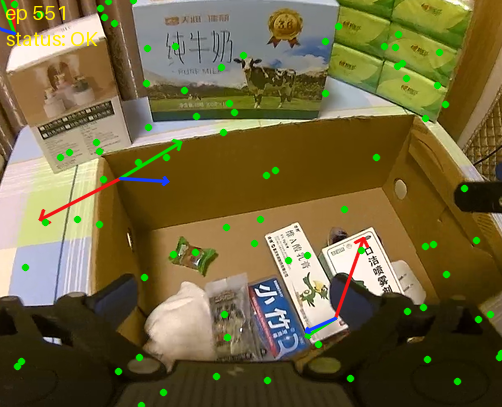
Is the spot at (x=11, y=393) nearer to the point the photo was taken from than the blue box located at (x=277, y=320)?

Yep.

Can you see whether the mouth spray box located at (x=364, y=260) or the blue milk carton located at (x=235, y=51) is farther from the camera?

blue milk carton

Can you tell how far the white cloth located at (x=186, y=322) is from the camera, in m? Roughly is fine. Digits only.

0.25

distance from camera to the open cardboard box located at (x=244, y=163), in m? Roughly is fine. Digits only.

0.31

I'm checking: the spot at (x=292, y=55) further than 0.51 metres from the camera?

Nope.

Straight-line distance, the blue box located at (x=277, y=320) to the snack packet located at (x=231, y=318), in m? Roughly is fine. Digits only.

0.05

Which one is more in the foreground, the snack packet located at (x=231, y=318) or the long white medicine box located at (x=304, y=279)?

snack packet

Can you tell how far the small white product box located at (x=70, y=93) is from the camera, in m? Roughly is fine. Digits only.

0.33

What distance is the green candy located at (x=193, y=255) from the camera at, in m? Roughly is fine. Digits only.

0.33

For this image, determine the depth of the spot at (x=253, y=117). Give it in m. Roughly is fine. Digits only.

0.49

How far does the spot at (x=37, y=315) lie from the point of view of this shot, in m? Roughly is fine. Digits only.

0.07

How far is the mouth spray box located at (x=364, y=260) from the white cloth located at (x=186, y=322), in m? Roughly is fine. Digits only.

0.17

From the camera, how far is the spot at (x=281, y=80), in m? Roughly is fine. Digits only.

0.44

